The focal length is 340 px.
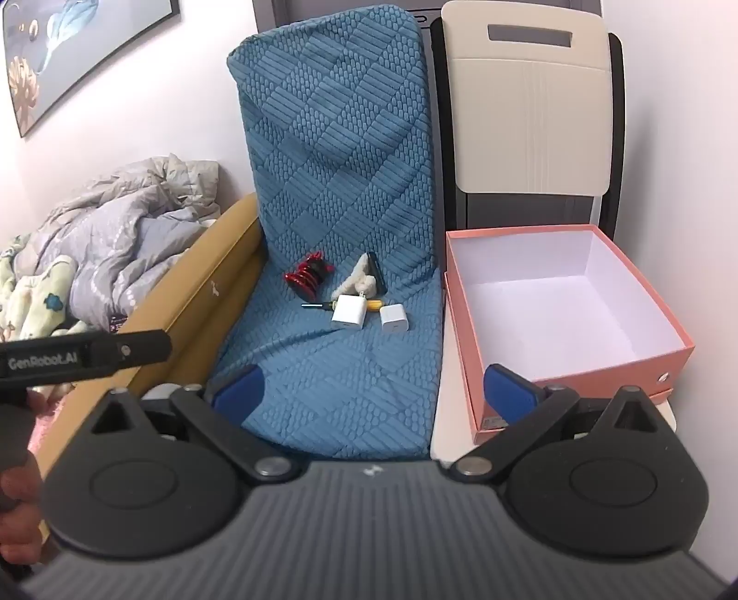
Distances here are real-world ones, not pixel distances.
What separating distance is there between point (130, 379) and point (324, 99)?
0.539 metres

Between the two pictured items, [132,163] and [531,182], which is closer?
[531,182]

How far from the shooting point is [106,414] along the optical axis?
2.39 inches

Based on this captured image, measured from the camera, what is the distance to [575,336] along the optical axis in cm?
49.4

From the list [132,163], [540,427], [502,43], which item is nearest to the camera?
[540,427]

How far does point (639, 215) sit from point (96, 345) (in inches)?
35.35

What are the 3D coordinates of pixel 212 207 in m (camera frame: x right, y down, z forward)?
(-0.541, -0.251, 1.015)

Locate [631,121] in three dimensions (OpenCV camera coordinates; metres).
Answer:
(0.599, -0.377, 0.544)

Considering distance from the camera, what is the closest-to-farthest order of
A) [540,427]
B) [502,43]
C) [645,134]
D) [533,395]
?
1. [540,427]
2. [533,395]
3. [502,43]
4. [645,134]

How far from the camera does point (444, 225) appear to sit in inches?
23.77

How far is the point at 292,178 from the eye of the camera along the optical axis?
61.7cm

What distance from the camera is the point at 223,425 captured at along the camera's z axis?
66 millimetres

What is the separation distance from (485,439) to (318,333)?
33.6 centimetres

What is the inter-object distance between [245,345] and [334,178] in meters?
0.352

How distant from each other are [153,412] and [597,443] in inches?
4.19

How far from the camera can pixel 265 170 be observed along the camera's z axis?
614mm

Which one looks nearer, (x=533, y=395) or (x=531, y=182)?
(x=533, y=395)

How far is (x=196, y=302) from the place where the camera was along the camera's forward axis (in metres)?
0.487

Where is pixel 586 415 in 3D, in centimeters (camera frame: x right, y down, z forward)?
(5.7, 3.6, 7.3)

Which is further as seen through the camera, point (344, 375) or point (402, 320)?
point (402, 320)

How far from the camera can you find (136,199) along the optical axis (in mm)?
736

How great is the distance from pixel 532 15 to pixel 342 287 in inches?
24.18

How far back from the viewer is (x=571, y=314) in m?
0.539
